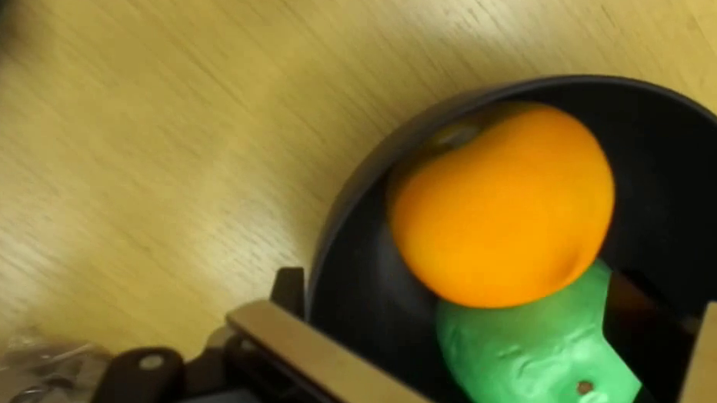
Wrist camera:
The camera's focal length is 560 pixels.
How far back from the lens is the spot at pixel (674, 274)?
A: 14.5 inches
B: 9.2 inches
B
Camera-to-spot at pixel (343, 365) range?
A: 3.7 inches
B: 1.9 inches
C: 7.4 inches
A
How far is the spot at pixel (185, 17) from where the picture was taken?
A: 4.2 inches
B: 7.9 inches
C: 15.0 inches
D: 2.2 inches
B
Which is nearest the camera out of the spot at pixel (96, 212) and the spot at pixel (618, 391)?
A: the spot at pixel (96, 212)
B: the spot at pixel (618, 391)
B
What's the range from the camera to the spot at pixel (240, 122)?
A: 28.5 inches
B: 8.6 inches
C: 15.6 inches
B
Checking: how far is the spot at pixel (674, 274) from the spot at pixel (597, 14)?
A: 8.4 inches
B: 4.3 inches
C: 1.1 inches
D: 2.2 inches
B
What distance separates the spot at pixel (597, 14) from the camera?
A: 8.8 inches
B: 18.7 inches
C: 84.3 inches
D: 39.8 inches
A
